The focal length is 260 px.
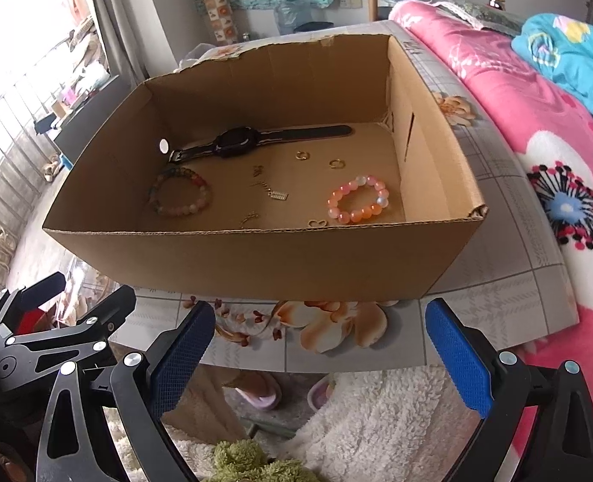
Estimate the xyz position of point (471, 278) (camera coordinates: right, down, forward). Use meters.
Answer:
(0.132, 0.030, 0.167)

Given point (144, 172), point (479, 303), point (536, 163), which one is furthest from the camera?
point (144, 172)

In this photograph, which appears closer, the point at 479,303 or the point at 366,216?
the point at 479,303

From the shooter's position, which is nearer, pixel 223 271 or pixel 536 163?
pixel 223 271

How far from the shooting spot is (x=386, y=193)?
0.723ft

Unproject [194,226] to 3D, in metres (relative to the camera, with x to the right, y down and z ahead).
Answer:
(-0.105, -0.014, 0.255)

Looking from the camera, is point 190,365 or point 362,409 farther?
point 362,409

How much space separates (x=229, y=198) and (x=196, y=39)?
2.059m

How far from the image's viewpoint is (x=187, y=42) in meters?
1.405

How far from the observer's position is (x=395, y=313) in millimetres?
178

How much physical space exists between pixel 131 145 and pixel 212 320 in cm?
26.0

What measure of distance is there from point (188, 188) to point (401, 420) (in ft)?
1.031

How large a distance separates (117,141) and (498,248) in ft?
1.273

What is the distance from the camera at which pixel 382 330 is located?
6.86 inches

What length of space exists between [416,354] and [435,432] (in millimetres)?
77

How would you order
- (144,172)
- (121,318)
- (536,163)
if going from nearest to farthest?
1. (121,318)
2. (536,163)
3. (144,172)

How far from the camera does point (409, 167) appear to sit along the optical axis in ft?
0.618

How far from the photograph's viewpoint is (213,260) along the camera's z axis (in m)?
0.129

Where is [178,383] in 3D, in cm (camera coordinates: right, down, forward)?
(-4.2, 4.9, 7.4)

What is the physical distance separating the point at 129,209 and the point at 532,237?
0.406 m

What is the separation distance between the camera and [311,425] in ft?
0.730

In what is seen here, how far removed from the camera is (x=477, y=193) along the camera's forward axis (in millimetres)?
83

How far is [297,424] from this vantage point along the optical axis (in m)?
0.535
